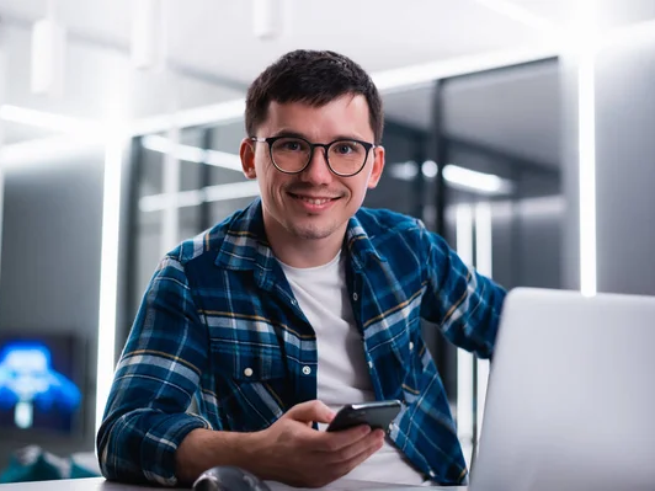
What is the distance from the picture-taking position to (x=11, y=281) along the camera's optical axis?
4344 millimetres

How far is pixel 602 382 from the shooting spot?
98 cm

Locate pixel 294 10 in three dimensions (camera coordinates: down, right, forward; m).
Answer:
(-1.28, -0.18, 4.38)

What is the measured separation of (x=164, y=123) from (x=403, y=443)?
13.8 feet

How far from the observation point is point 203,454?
110 centimetres

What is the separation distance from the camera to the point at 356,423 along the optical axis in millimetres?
938

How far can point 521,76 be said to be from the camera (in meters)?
4.83

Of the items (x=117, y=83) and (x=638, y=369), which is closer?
(x=638, y=369)

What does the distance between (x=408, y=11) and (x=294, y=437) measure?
3.74 meters

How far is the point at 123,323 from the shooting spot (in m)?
5.08

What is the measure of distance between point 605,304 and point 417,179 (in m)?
4.12

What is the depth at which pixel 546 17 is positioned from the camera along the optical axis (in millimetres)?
4435

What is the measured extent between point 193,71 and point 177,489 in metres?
4.60

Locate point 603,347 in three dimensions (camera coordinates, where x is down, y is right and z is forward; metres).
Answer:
(0.12, 0.34, 0.99)

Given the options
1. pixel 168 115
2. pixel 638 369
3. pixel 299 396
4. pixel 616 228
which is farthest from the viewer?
pixel 168 115

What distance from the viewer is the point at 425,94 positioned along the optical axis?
5.18 metres

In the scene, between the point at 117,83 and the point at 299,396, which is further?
the point at 117,83

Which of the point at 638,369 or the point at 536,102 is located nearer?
the point at 638,369

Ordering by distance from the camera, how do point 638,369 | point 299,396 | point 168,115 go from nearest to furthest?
point 638,369 < point 299,396 < point 168,115

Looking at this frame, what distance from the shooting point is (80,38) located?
479 centimetres

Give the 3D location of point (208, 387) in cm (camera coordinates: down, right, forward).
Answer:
(25, -21, 144)

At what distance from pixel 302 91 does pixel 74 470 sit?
2331 mm

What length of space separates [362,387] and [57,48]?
222cm
